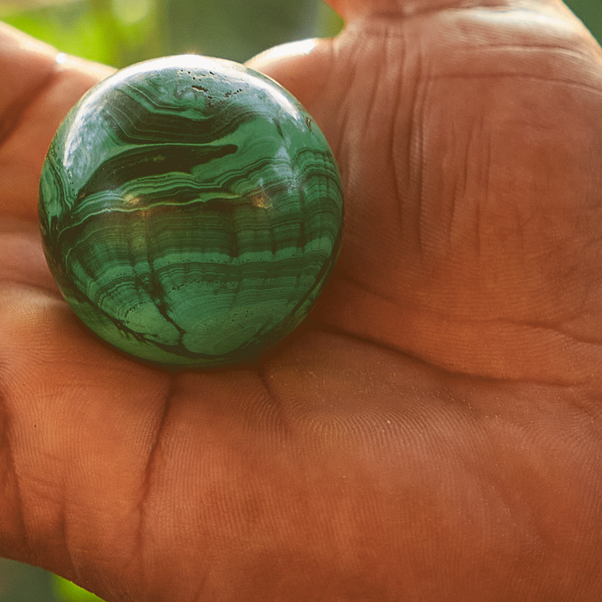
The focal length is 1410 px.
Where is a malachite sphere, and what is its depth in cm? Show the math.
Position in the image: (189, 211)
Endpoints: (148, 62), (233, 362)
Apparent size = √((233 − 148)² + (362 − 62)²) = 312 px
Physical size ≈ 5.3 cm
Depth = focal length × physical size ÷ apparent size = 1410 × 5.3 ÷ 312 = 24.0 cm
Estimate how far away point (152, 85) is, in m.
0.25
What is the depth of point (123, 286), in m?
0.24
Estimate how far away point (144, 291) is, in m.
0.24
